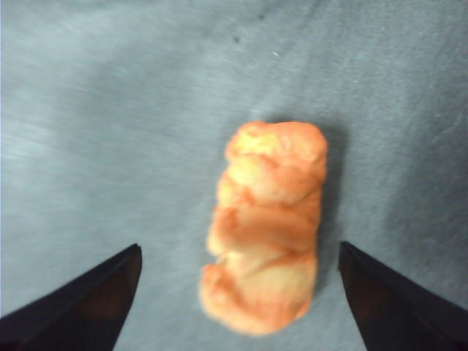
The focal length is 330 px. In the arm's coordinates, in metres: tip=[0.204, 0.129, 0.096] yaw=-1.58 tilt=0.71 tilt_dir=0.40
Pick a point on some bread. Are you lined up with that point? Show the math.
Bread: at (266, 223)
Spot straight below the gripper: (267, 256)
Offset right in the picture ≈ -0.001 m
Offset up in the picture ≈ 0.016 m
Picture right, in the arm's axes = (cos(yaw), sin(yaw)) = (cos(-1.58), sin(-1.58)) = (-0.009, -1.000)
Picture up, in the arm's axes = (-sin(yaw), cos(yaw)) = (1.000, -0.009)
Move = offset right × picture right + offset up × picture up = -0.001 × (-0.009, -1.000) + 0.016 × (1.000, -0.009) = (0.016, 0.001) m
Goal = tip + move = (0.204, 0.129) + (0.016, 0.001) = (0.220, 0.130) m
Distance to move = √(0.016² + 0.001²) = 0.016 m
Lined up (within 0.02 m)? 0.016 < 0.02, so yes
